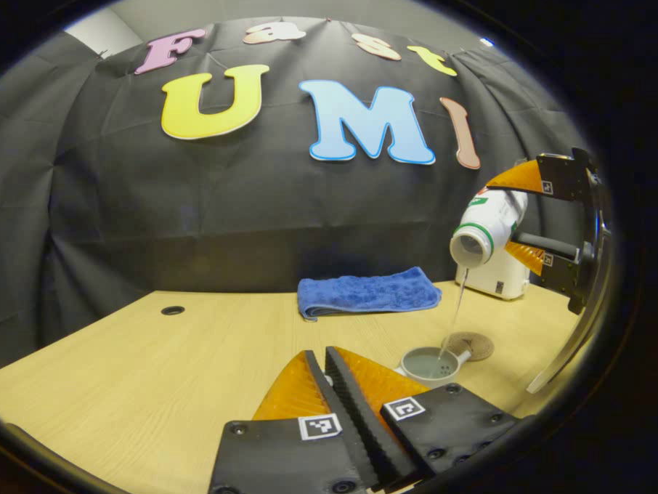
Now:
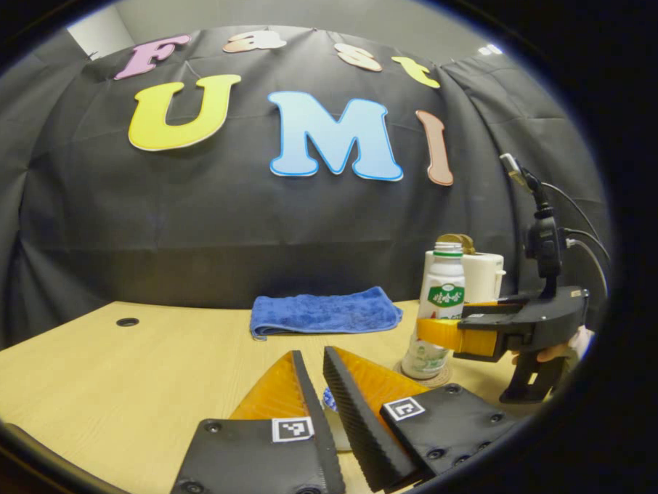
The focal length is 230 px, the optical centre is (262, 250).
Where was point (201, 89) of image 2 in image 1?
[231, 79]
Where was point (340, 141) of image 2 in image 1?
[374, 126]
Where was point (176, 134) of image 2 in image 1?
[212, 122]
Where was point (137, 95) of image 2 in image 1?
[164, 87]
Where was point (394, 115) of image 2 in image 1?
[420, 102]
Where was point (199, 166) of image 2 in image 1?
[237, 153]
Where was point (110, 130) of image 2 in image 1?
[140, 122]
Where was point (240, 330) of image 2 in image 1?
[289, 312]
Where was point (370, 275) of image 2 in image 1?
[410, 255]
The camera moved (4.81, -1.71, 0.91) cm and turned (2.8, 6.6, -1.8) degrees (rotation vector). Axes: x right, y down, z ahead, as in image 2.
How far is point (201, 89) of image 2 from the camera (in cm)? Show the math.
In image 1: (231, 79)
Lens distortion: too large to triangulate
Depth ≈ 55.1 cm
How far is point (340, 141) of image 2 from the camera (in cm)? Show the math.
In image 1: (374, 126)
Lens distortion: too large to triangulate
Depth ≈ 56.6 cm
